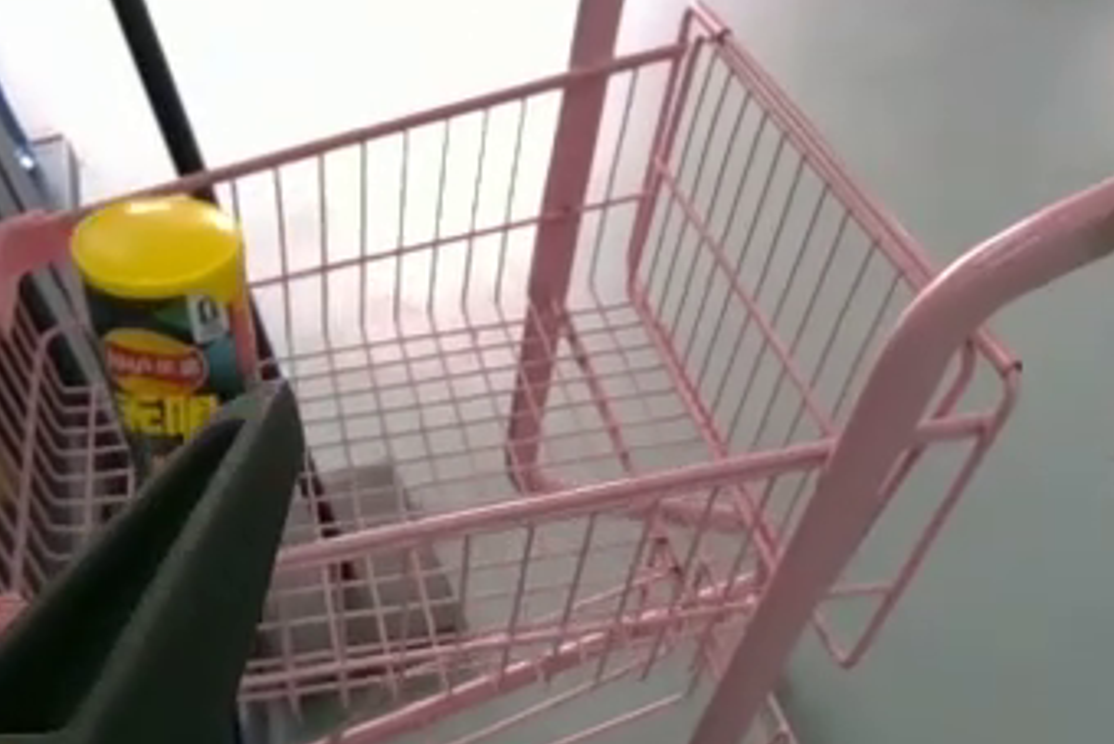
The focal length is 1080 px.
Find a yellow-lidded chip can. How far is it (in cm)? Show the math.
Location: (158, 244)
Edge pixels: (99, 340), (244, 300)
Size in pixels = √((244 - 99)² + (340 - 300)²) = 150 px
Real size ≈ 6.4 cm
Depth = focal length · real size / size in pixels = 1080 · 6.4 / 150 = 46.1 cm
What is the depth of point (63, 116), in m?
2.083
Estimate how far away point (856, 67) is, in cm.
232.0
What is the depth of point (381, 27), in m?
2.454
